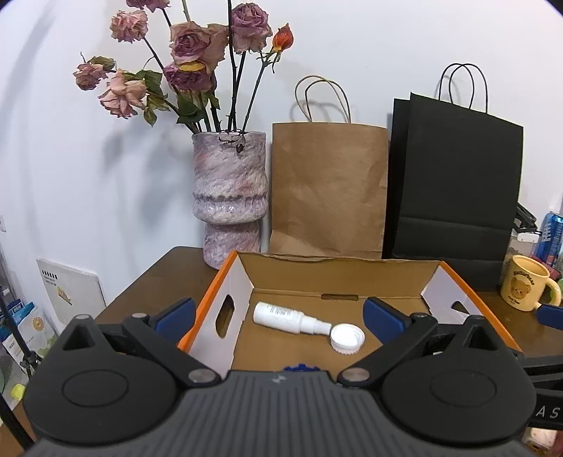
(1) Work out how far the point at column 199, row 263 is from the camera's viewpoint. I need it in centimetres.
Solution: 49.2
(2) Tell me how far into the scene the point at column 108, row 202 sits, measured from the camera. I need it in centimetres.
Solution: 58.6
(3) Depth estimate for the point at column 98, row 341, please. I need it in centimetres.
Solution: 6.7
